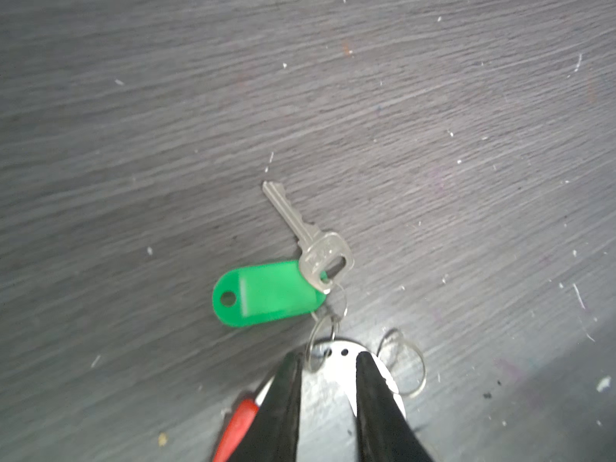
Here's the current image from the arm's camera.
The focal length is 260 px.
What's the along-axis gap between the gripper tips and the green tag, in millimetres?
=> Approximately 26 mm.
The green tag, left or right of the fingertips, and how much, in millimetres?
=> 26 mm left.
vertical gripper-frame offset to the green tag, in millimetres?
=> 12 mm up in the tool frame.
